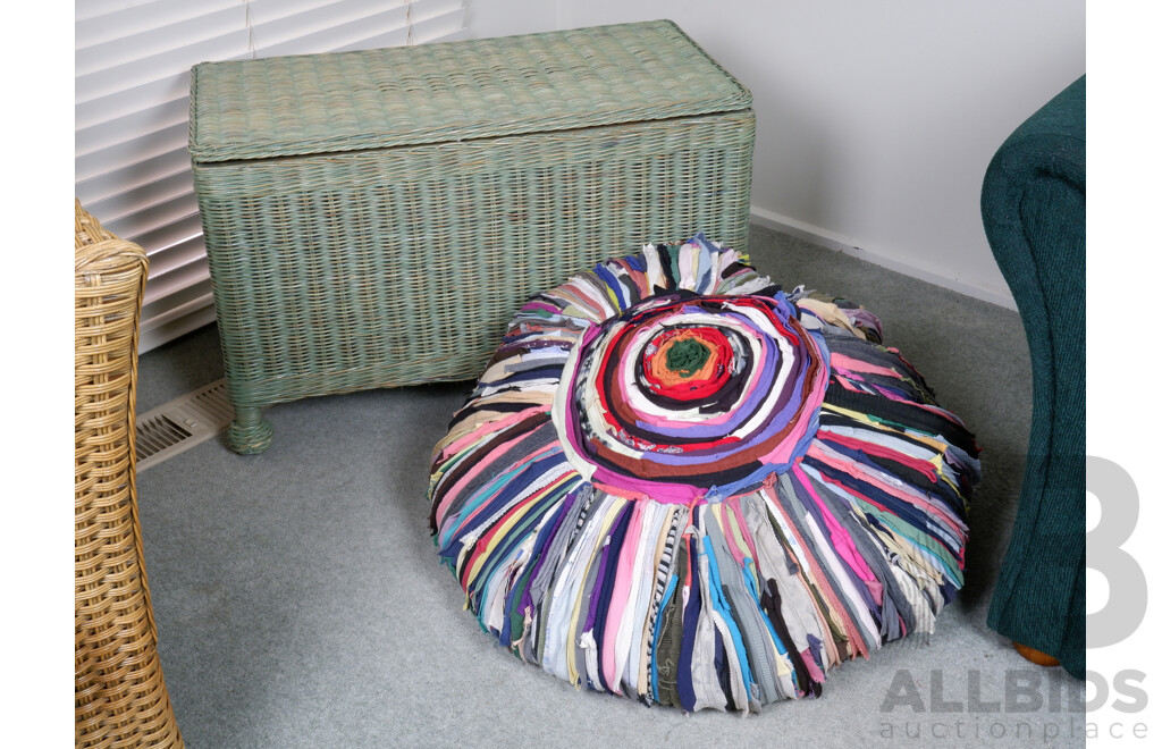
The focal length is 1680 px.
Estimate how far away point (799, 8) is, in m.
2.968
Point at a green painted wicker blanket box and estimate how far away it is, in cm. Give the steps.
Position in the image: (445, 193)
Endpoints: (212, 267), (747, 95)
Apparent size = sqrt((747 - 212)^2 + (267 - 95)^2) = 562 px
Real size: about 82.3 cm
Distance from the camera = focal length * real size / apparent size = 1680 * 82.3 / 562 = 246.0 cm
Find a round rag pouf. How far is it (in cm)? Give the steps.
Position in the image: (698, 486)
Endpoints: (434, 462), (963, 504)
Apparent size = sqrt((963 - 434)^2 + (504 - 462)^2) = 531 px
Real size: about 69.0 cm
Distance from the camera = focal length * real size / apparent size = 1680 * 69.0 / 531 = 218.3 cm
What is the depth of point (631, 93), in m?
2.444
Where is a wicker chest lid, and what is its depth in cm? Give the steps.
Position in the image: (454, 91)
Endpoints: (190, 118), (742, 86)
Apparent size = sqrt((742 - 190)^2 + (118 - 86)^2) = 553 px
Real size: about 81.4 cm
Distance from the camera = focal length * real size / apparent size = 1680 * 81.4 / 553 = 247.3 cm
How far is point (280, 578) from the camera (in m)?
2.352
